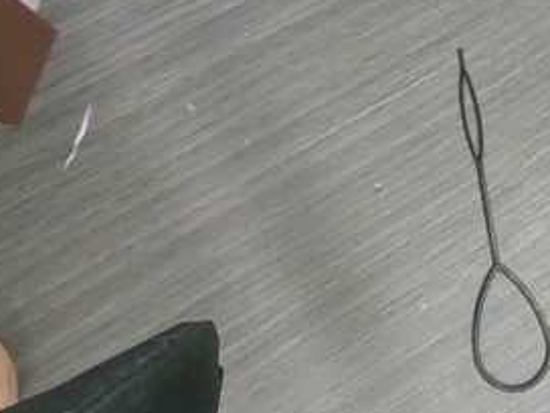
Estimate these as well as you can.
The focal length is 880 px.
Query: Which is farther from the spot the photo was taken from, the spot at pixel (360,389) or the spot at pixel (35,47)?
(A) the spot at pixel (360,389)
(B) the spot at pixel (35,47)
Result: (A) the spot at pixel (360,389)
Query: camera to the spot at pixel (89,252) distance pls
(A) 0.160 metres
(B) 0.236 metres
(C) 0.350 metres
Result: (C) 0.350 metres
Query: How far back from the lens is the spot at pixel (144,268)?
(A) 0.351 metres
(B) 1.004 metres
(C) 0.593 metres
Result: (A) 0.351 metres
